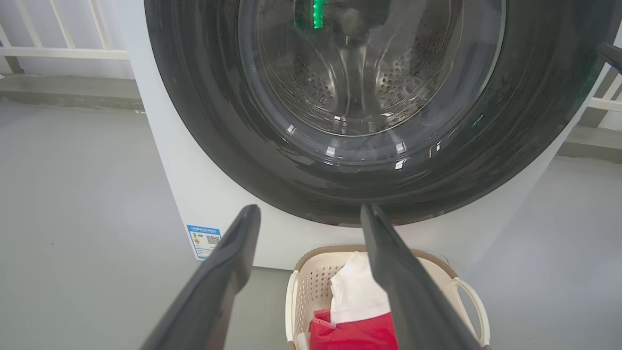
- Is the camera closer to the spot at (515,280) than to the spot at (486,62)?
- no
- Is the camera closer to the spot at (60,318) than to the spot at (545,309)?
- yes
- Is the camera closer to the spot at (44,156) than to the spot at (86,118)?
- yes
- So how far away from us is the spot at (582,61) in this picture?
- 26.3 centimetres
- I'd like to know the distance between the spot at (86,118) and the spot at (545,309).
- 166.4 centimetres
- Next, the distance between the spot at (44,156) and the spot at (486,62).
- 121.9 centimetres
